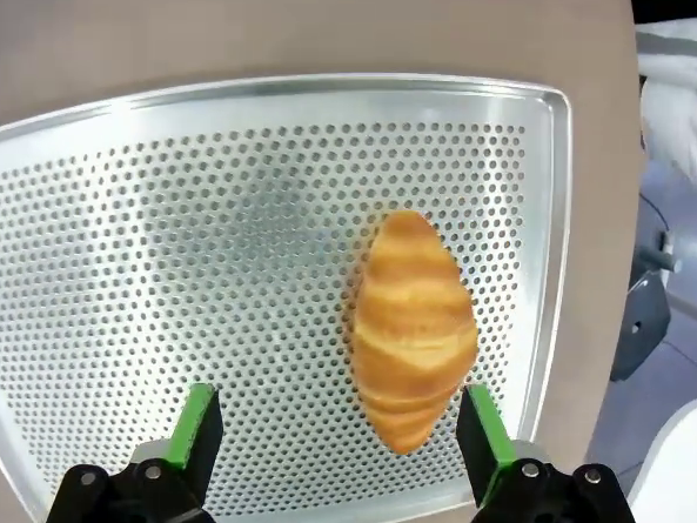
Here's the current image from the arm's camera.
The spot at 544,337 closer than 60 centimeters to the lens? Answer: yep
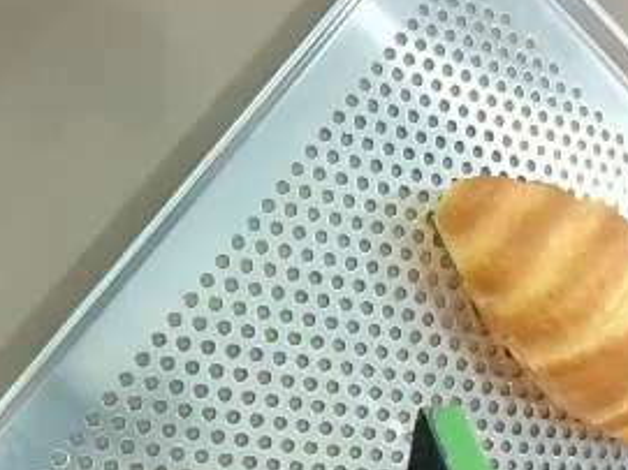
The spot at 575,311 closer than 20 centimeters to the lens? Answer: nope
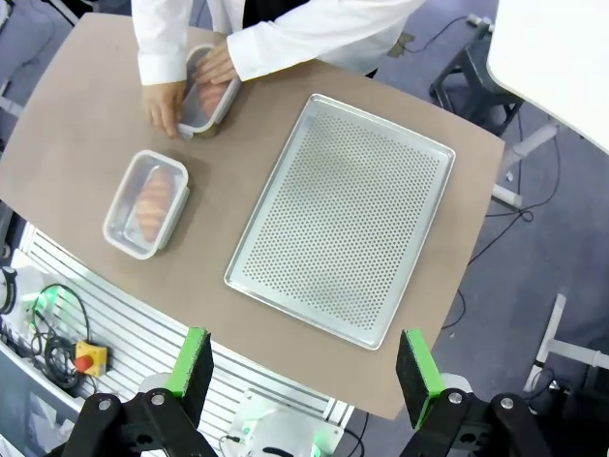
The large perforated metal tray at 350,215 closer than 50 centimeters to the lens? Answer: nope
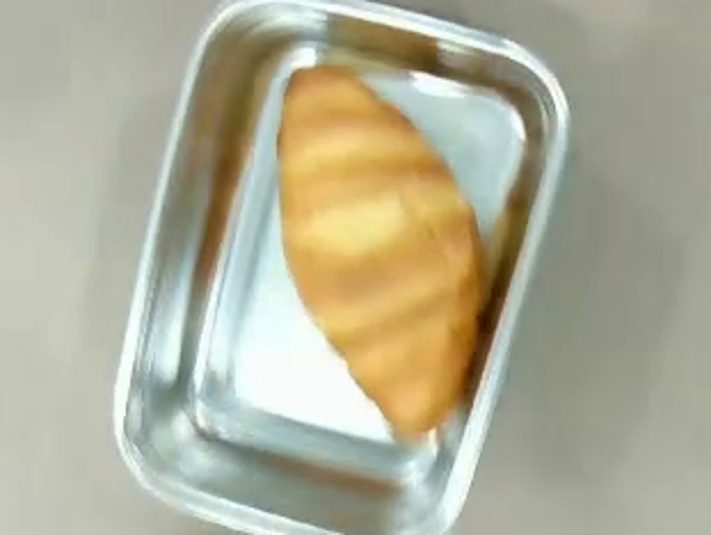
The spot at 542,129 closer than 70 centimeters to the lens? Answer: yep
